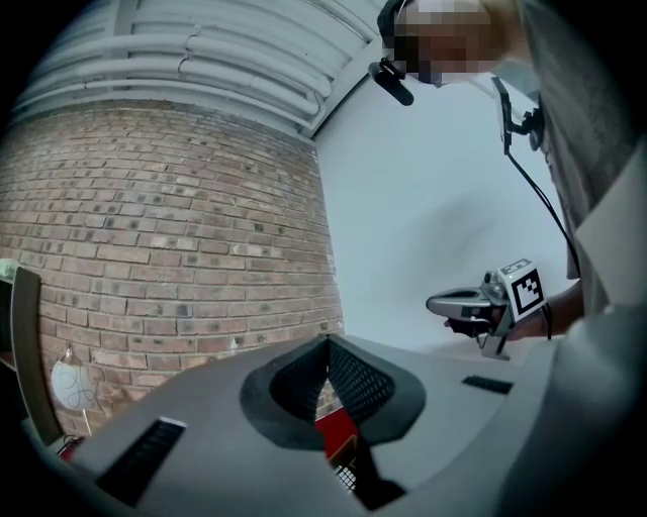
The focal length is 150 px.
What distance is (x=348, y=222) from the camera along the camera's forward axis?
82.4cm

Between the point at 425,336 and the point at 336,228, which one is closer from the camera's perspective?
the point at 425,336

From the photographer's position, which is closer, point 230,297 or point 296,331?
point 230,297

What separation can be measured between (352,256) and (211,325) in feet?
2.243

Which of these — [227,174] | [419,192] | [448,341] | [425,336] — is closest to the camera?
[448,341]

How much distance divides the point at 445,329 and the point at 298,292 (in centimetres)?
60.2

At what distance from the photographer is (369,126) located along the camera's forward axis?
73.8 centimetres

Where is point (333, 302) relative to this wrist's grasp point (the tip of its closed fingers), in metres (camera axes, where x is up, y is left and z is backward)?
(-0.175, -0.043, -0.673)

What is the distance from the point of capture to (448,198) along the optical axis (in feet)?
1.425

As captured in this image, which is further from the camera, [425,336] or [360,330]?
[360,330]

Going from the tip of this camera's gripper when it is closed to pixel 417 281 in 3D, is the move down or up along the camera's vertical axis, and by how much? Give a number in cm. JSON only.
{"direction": "down", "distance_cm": 3.0}

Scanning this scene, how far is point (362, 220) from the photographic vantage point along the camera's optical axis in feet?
2.459

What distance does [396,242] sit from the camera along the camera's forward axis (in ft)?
1.966

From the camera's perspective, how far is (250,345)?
1.601 feet

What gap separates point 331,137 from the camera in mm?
1024

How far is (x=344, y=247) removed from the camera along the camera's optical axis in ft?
2.733

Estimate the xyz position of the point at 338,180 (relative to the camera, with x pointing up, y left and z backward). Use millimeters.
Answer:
(513, -96, -920)

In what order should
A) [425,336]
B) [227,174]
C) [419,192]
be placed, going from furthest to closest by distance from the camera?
[227,174] > [419,192] > [425,336]

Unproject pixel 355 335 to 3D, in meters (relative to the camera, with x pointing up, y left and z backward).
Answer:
(-0.388, -0.161, -0.713)

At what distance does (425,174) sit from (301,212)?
64.0 centimetres

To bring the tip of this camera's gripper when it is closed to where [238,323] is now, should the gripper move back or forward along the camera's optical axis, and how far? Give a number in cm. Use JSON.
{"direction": "forward", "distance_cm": 38.1}

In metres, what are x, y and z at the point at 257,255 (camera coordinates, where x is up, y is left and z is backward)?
(0.013, 0.281, -0.618)

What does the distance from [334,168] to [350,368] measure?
3.695 feet

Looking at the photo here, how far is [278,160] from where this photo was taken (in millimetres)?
869

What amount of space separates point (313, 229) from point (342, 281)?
1.092 feet

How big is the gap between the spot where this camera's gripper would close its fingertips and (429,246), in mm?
549

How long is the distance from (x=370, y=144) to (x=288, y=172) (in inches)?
20.64
